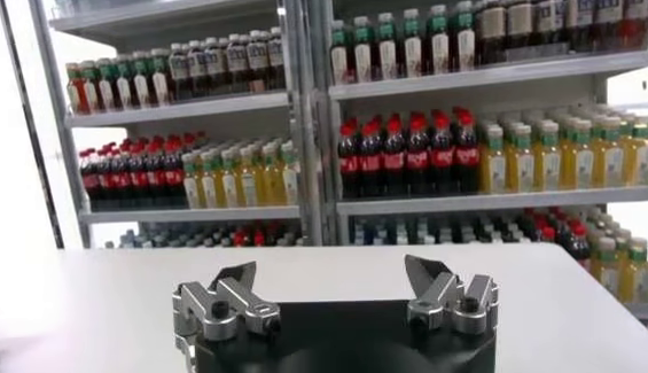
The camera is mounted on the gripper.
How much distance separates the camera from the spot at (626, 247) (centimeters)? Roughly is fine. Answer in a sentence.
From the viewpoint of this photo, the spot at (626, 247) is 102 cm away.
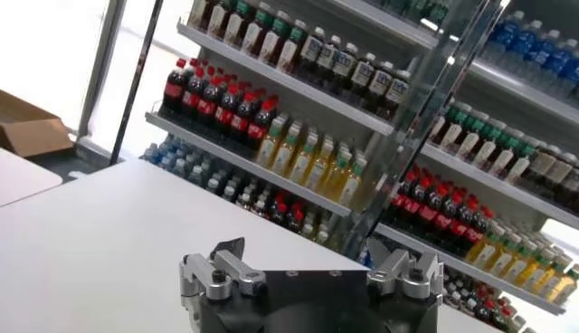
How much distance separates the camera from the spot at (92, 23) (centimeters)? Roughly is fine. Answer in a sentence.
From the viewpoint of this photo, the spot at (92, 23) is 169 cm away.
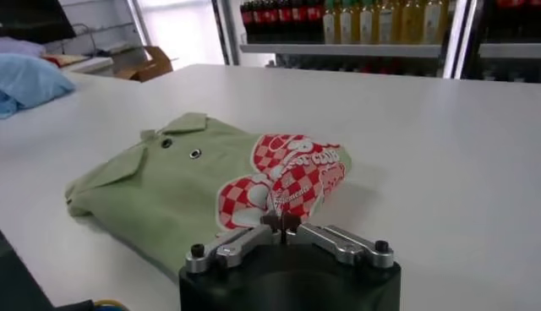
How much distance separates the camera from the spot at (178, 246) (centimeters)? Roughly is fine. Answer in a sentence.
From the viewpoint of this photo, the spot at (178, 246) is 25 cm away.
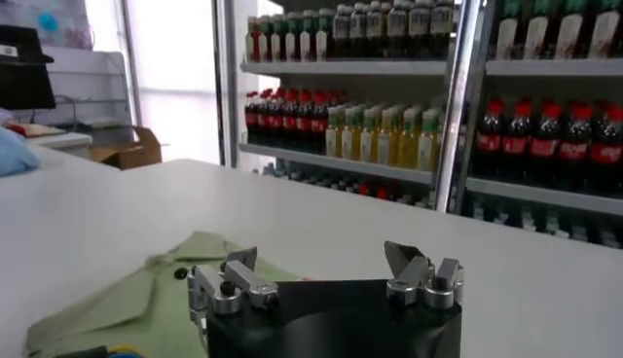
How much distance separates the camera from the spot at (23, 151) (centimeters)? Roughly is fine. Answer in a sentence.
From the viewpoint of this photo, the spot at (23, 151) is 80 cm away.
